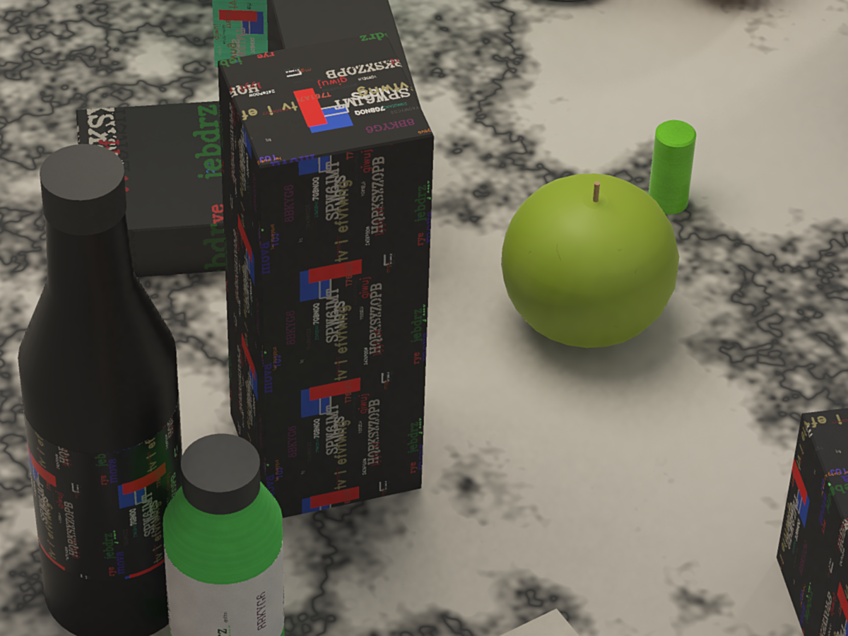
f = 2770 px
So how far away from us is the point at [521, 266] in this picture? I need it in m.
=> 1.22 m
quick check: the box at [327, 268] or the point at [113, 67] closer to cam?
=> the box at [327, 268]
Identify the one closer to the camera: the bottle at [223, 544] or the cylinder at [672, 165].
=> the bottle
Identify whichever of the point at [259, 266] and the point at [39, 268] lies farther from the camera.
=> the point at [39, 268]
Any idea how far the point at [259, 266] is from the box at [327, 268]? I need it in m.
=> 0.03 m
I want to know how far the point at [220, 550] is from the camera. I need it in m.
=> 1.06 m
